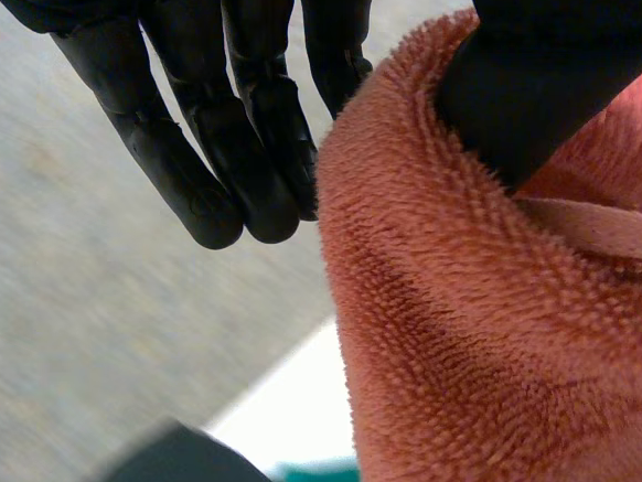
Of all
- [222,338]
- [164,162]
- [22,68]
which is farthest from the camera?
[222,338]

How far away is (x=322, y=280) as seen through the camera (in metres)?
0.638

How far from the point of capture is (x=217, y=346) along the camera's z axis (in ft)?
1.966

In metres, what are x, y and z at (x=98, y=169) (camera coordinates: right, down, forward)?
(-0.272, -0.088, 0.528)

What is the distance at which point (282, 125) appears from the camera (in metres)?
0.134

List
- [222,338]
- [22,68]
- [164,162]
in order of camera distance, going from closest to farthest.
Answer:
[164,162] → [22,68] → [222,338]

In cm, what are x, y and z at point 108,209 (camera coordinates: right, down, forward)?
(-26.5, -4.0, 53.8)

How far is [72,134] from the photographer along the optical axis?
51.4 centimetres

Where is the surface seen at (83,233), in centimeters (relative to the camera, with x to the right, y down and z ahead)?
(-29.4, -1.0, 53.2)

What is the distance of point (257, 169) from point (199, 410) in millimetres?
558

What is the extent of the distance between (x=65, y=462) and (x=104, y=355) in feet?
0.489

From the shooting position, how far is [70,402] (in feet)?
1.796

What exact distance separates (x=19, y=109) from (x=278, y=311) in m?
0.402

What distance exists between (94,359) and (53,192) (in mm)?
215

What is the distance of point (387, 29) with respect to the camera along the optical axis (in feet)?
2.098

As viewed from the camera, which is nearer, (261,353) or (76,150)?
(76,150)

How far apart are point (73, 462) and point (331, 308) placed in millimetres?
399

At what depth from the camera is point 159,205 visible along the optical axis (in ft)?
1.822

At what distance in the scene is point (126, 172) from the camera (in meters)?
0.538

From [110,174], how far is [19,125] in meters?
0.109

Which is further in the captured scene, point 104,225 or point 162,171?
point 104,225

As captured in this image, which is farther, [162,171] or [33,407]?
[33,407]

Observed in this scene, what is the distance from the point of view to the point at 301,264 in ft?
2.054
